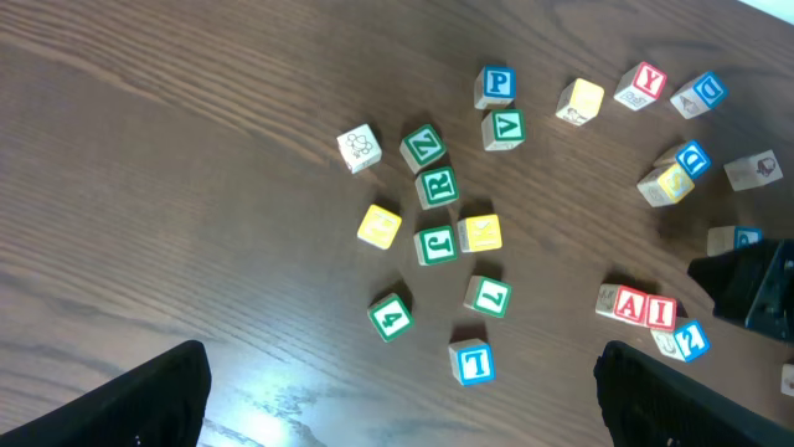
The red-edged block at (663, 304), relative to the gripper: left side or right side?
Right.
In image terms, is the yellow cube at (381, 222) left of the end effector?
Yes.
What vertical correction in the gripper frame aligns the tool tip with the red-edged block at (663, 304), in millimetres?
160 mm down.
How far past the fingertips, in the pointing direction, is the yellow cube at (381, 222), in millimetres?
244 mm.
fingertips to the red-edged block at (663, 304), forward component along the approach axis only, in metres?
0.231 m.
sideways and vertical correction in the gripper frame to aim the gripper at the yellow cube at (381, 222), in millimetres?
16 mm left; 82 mm down.
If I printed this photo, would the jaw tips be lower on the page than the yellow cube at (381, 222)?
Yes.
